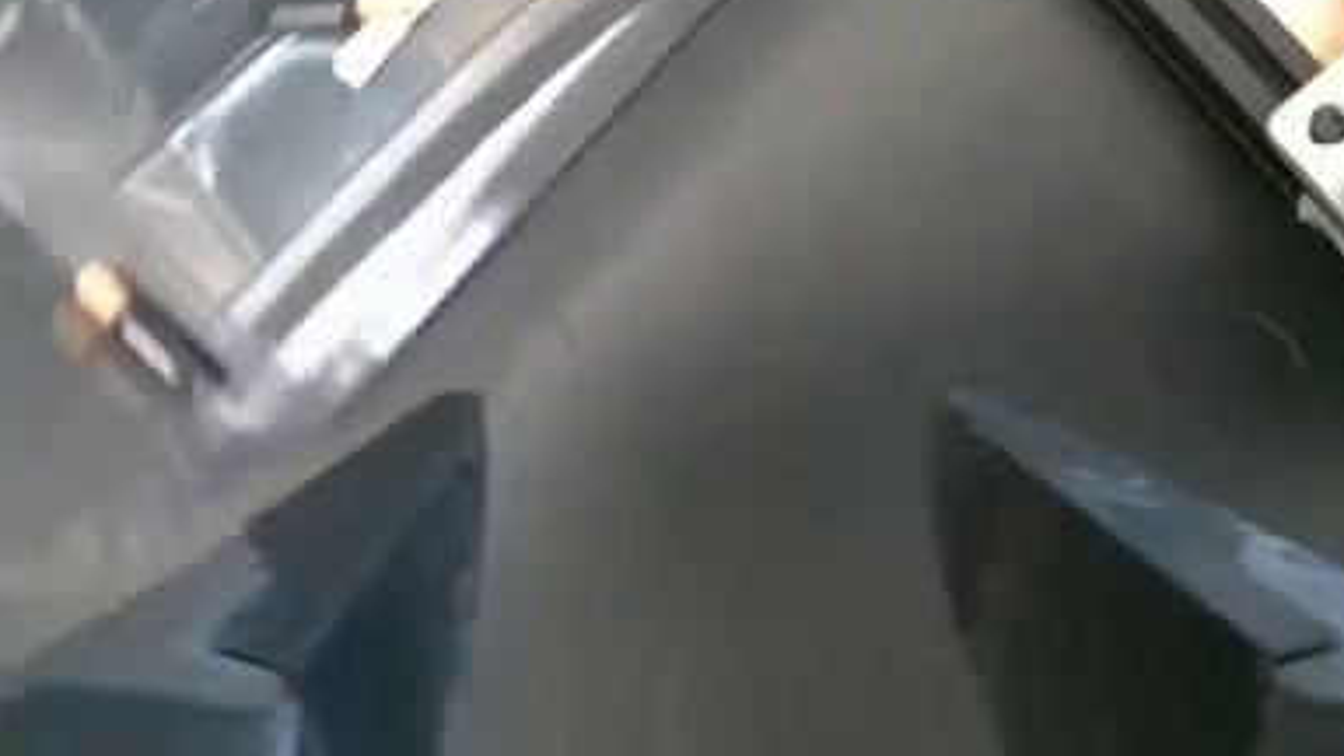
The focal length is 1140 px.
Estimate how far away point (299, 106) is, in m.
0.31
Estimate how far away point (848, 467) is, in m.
0.29
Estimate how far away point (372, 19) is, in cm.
30.7
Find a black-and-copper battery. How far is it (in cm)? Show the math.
Location: (113, 306)
Edges: (78, 271), (208, 388)
Size in the image = √((208 − 78)² + (388 − 271)²) = 175 px
Physical size ≈ 4.9 cm
Distance = focal length × physical size ÷ size in the image = 1140 × 4.9 ÷ 175 = 31.9 cm
